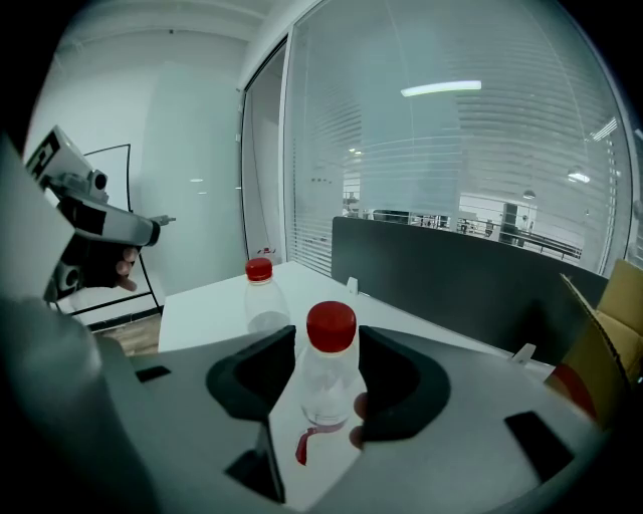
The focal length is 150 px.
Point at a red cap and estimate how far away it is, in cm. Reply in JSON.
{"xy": [332, 323], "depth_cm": 9.5}
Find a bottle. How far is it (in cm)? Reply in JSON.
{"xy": [266, 309], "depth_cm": 17.4}
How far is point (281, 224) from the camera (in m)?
0.82
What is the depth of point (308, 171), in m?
0.64
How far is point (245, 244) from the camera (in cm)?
152.9
